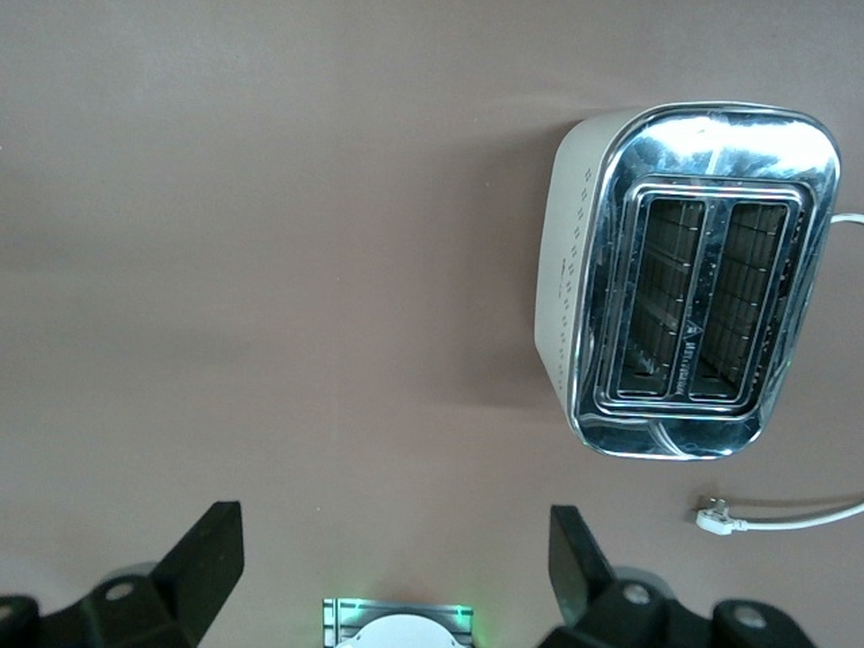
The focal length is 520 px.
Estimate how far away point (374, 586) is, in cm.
66.6
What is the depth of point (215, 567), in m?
0.131
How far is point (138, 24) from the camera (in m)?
0.455
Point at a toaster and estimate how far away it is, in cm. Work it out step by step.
Pixel: (689, 222)
Opposite edges: (655, 456), (705, 103)
Size in the image = √((705 - 655)² + (456 - 103)²) = 357 px
Actual size ≈ 24.1 cm
Depth = focal length × actual size / size in the image = 520 × 24.1 / 357 = 35.1 cm
